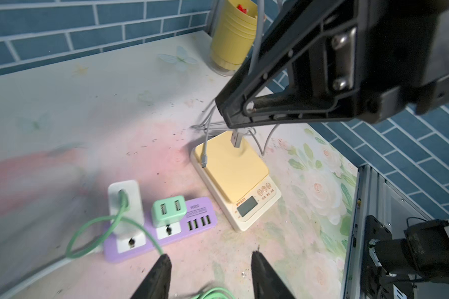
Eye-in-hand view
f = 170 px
<question>Would cropping away the right half of the photo leave the white adapter at (124, 231) in it?</question>
<answer>yes</answer>
<question>To tow the white adapter at (124, 231) toward the nearer side edge of the picture, do you pull it left?</question>
<answer>yes</answer>
